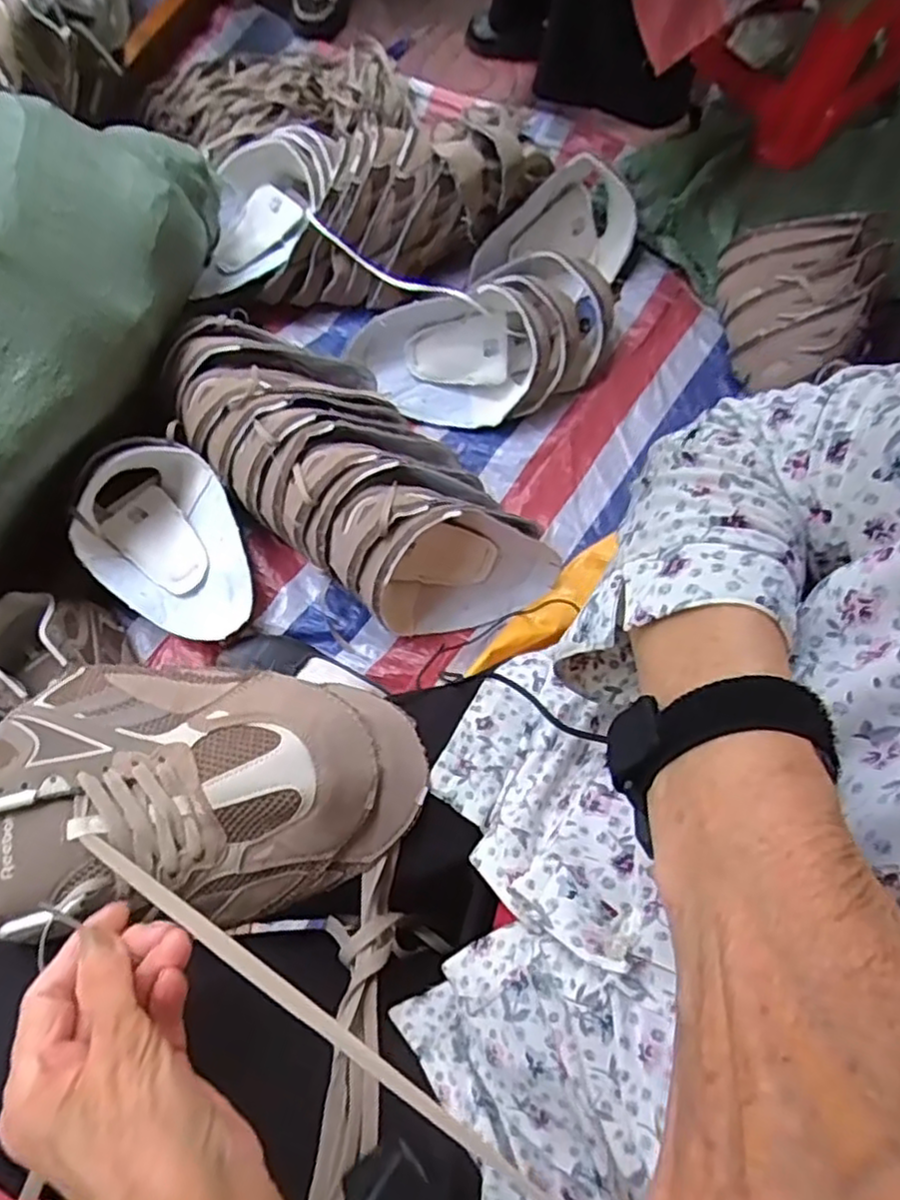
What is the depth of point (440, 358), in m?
0.841
